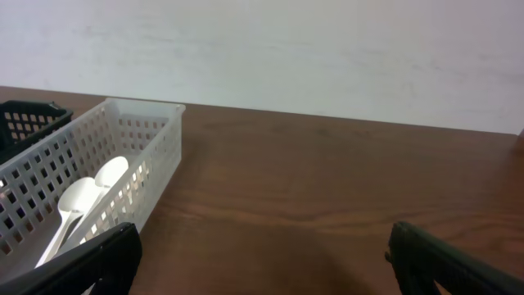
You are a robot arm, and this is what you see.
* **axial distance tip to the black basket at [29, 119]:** 27.6 cm
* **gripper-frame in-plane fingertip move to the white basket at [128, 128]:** left 20.2 cm, down 7.1 cm
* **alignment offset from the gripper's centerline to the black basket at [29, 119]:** left 32.3 cm, down 4.7 cm
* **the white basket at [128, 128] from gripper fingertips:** 37.2 cm
